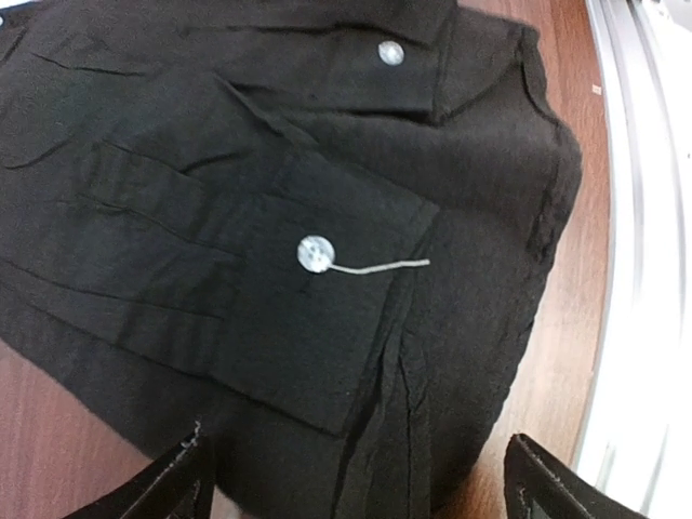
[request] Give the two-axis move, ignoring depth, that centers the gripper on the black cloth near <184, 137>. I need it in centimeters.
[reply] 7.8 to the left / 8.2 up
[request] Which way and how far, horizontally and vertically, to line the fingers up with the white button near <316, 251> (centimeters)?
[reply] 1.5 to the left / 4.2 up
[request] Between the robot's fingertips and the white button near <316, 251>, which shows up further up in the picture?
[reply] the white button near <316, 251>
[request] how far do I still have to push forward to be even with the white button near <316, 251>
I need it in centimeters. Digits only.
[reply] 5.1
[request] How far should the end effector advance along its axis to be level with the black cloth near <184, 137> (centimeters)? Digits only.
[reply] 9.0
